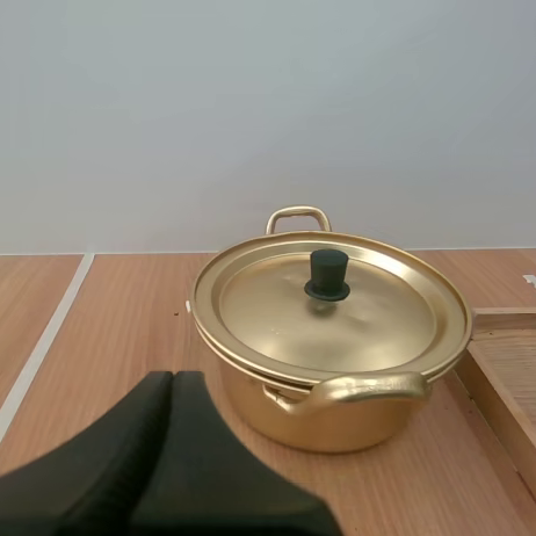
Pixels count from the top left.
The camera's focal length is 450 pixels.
- To reach the tray @ [534, 408], does the gold lid need to go left or right, judging by the image?
- Right
- If someone slid the tray @ [534, 408] over to the gold lid, would it travel up or down in the frame?
- Up
- Toward the tray @ [534, 408]: must the gold pot @ [335, 330] shift left or right in the frame?
- Right
